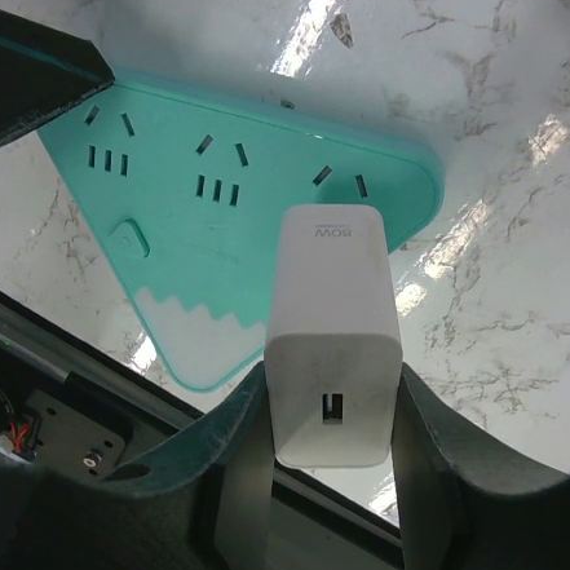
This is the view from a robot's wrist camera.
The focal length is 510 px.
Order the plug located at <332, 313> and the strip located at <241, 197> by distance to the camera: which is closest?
Pretty sure it's the plug.
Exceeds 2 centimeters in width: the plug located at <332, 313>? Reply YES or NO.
YES
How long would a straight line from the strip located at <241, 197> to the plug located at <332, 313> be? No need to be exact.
Around 3 inches.
